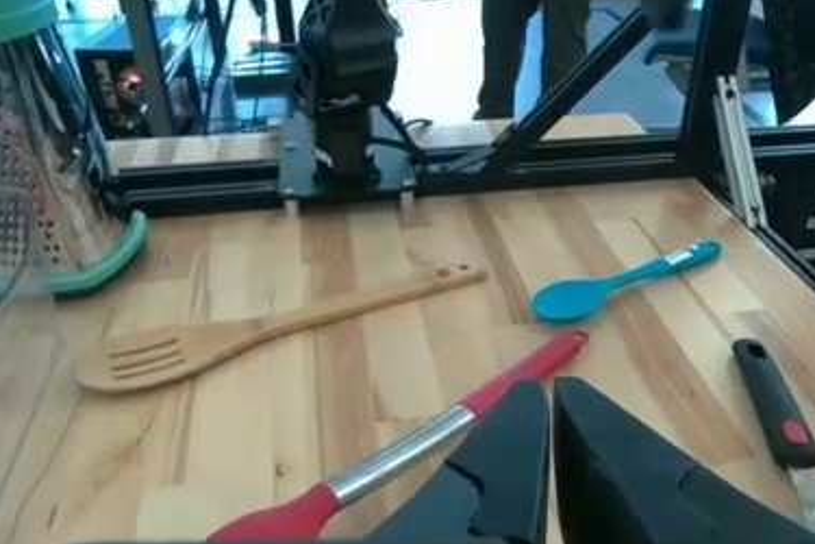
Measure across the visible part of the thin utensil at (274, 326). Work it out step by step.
Real size: about 30.0 cm
Edge pixels: (77, 376), (486, 274)
Apparent size = sqrt((486 - 77)^2 + (376 - 274)^2) = 422 px
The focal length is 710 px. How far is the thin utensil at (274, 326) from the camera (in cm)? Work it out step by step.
Depth = focal length * real size / apparent size = 710 * 30.0 / 422 = 50.5 cm
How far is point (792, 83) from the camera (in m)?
2.066
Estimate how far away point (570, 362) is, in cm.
49.3
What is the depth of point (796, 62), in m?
2.039
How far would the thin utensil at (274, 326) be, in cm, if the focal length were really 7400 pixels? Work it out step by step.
Depth = focal length * real size / apparent size = 7400 * 30.0 / 422 = 526.1 cm
